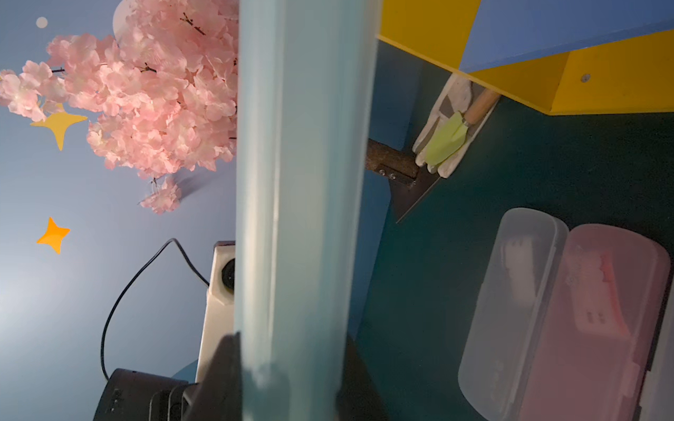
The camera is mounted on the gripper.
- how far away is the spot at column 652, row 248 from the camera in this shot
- 352 mm
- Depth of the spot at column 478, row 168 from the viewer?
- 566 mm
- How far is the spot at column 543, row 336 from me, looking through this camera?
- 413 mm
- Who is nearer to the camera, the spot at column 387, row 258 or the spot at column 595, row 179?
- the spot at column 595, row 179
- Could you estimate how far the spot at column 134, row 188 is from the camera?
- 652 mm
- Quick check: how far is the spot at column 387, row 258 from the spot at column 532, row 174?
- 313 mm
